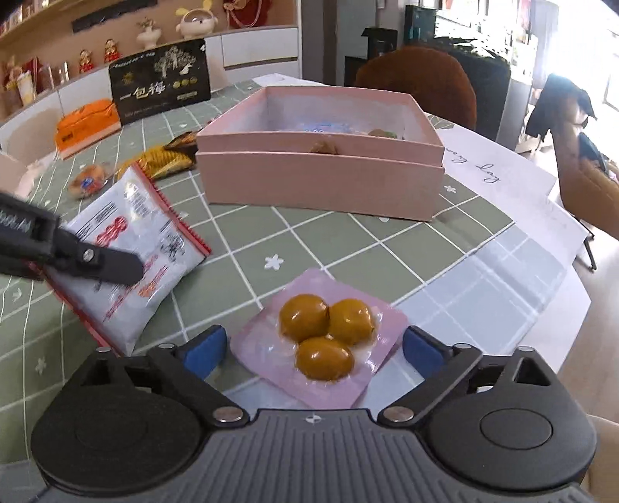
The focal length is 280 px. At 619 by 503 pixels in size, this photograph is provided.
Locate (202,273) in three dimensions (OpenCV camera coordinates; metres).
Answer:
(-0.077, 0.008, 0.193)

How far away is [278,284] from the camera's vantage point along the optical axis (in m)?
0.186

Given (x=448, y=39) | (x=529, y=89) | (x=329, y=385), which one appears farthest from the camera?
(x=448, y=39)

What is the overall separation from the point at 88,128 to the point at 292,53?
1238mm

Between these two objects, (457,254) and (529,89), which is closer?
(457,254)

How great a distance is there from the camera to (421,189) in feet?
0.683

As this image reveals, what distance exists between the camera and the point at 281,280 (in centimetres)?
18.9

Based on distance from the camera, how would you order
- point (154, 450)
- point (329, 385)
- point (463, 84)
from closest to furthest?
1. point (154, 450)
2. point (329, 385)
3. point (463, 84)

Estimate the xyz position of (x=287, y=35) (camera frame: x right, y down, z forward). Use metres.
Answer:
(-0.131, -1.183, 1.173)

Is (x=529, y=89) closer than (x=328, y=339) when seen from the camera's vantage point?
No

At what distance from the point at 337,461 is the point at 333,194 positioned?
203 mm

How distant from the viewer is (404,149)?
190 millimetres

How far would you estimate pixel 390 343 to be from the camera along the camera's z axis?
0.149m

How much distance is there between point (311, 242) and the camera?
215mm

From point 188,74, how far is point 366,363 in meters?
0.685

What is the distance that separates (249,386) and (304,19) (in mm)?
3486

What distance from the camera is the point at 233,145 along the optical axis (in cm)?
21.0

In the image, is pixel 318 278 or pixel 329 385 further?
pixel 318 278

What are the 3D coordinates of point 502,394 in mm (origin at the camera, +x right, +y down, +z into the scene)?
(48, 34, 55)

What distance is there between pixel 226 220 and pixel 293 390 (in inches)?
6.03

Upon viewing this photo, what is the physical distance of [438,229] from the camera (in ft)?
0.737

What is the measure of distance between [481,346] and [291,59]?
161.8 cm

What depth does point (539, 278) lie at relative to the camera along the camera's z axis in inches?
7.26
